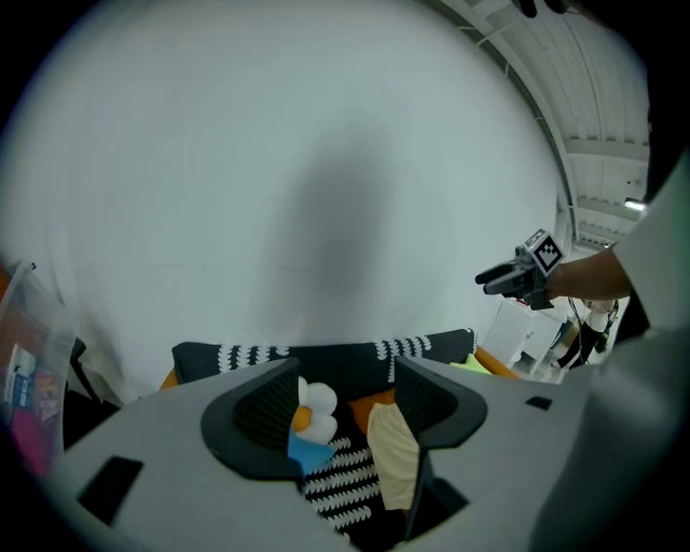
Need depth of the point at x=376, y=417 from the camera. Report lengths in m. Format: JSON
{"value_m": 0.482}

What's the depth to the point at x=216, y=228? Report lengths in m. Format: JSON
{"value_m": 0.388}

Measure how far the point at x=317, y=357 and the point at x=240, y=253 are from each other. Report lengths in m. Format: JSON
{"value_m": 0.446}

Is the point at x=317, y=357 or is the point at x=240, y=253 the farther one from the camera? Format: JSON
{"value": "point at x=317, y=357"}

Checking: how far is the point at x=271, y=303 from the point at x=376, y=417? Report lengths in m. Format: JSON
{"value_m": 0.559}

Range to the point at x=304, y=295? Report lengths in m. Format: JSON
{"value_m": 0.534}

Depth of the point at x=194, y=262 from the viewer? Report lengths in m. Format: JSON
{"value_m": 0.393}

